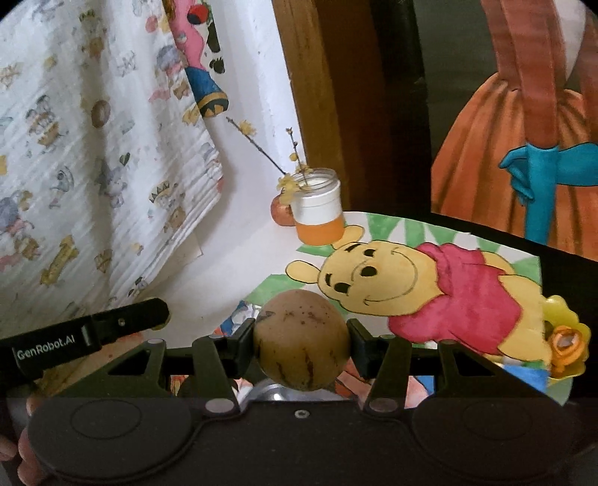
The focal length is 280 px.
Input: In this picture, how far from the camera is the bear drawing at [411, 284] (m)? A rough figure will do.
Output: 0.34 m
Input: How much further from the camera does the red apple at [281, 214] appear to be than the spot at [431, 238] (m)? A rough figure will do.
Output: 0.10 m
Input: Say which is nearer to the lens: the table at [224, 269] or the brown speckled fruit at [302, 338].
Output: the brown speckled fruit
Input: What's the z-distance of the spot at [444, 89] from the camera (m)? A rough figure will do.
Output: 0.43 m
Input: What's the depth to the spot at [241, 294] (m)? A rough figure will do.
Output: 0.39 m
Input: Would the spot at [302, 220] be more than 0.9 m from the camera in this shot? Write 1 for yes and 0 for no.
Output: 0
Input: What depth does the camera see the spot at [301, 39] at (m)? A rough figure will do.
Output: 0.34 m
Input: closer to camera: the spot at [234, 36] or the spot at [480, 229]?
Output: the spot at [234, 36]
